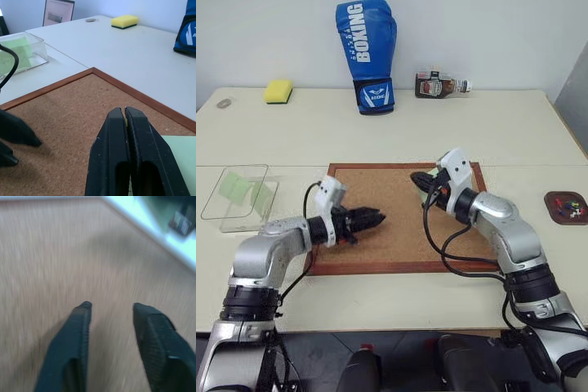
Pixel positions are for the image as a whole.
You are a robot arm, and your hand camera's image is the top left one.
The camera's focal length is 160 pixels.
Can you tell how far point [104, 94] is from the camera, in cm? 27.2
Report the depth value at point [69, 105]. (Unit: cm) 25.2
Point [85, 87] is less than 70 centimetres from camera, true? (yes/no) yes
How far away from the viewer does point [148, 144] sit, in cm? 6.2
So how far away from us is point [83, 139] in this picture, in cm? 19.8
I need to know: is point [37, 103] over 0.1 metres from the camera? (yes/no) yes
